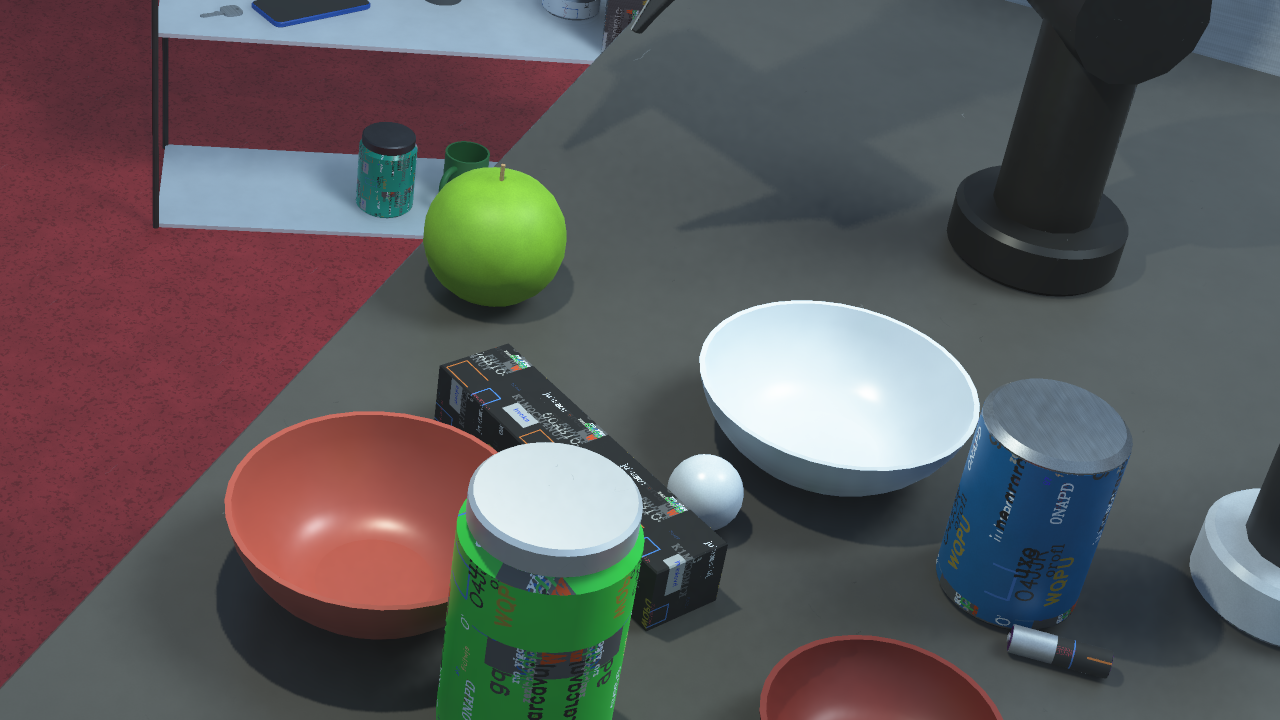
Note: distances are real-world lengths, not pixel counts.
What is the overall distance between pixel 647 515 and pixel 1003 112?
2.048 feet

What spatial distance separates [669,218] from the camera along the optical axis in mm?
1263

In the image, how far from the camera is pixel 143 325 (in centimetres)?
261.7

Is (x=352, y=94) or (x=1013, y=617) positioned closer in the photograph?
(x=1013, y=617)

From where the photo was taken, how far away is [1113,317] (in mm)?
1241

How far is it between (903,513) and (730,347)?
0.14 m

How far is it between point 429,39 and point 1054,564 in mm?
1928

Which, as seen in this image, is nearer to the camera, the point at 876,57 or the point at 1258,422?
the point at 1258,422

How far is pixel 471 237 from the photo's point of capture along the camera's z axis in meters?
1.10

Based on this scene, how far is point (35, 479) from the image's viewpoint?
2337 mm

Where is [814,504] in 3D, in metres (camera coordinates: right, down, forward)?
(0.093, 0.077, 1.043)

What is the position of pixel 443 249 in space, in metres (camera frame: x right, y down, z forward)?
(-0.112, -0.063, 1.113)

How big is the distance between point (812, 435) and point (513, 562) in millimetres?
340

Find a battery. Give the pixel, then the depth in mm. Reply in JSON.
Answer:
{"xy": [1060, 651], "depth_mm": 958}

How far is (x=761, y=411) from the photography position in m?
1.10

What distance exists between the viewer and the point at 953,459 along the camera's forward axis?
1094 mm

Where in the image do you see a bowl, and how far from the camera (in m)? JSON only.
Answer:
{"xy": [355, 519], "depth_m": 0.971}

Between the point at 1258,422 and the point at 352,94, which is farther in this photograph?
the point at 352,94

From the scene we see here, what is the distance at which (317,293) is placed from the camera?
273.5 cm
